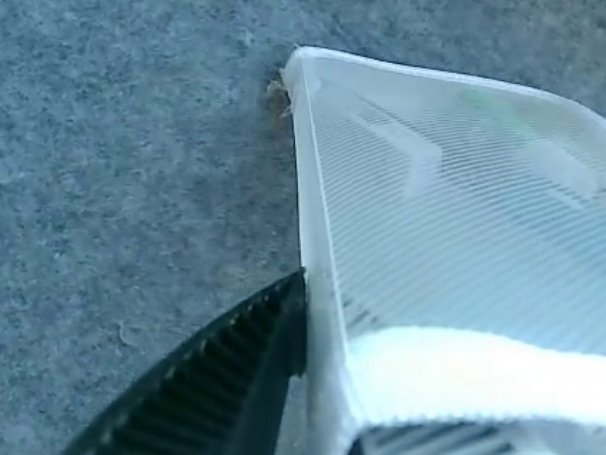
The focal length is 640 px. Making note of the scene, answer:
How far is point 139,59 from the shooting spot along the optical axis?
0.28m

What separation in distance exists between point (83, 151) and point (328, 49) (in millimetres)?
114

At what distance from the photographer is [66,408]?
0.886ft

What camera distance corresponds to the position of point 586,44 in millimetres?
288

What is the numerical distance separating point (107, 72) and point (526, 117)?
18.0 centimetres

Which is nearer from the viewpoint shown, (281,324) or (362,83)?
(281,324)

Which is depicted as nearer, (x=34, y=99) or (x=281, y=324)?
(x=281, y=324)

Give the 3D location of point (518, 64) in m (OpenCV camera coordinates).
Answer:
(0.097, -0.073, 0.286)

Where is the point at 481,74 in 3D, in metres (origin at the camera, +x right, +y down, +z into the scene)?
(0.080, -0.069, 0.285)

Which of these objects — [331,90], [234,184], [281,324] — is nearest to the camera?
[281,324]

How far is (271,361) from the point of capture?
115mm

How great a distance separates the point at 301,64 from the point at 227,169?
5.5 cm

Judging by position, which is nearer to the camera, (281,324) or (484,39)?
(281,324)

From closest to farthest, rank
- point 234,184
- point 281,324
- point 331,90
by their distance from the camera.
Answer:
point 281,324
point 331,90
point 234,184

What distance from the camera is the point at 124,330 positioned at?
272 mm

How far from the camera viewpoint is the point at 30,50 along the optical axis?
0.911 feet

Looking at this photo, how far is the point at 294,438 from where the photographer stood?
27.0 cm

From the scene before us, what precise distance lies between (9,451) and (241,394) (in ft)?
0.68

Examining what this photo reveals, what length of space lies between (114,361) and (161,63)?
0.13m

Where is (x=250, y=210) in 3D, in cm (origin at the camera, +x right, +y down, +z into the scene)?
(-2.3, -0.7, 27.8)

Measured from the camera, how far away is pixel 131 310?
0.27 meters

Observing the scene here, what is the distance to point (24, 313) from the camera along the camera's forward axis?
0.27 metres

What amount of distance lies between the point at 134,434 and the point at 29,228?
205 millimetres
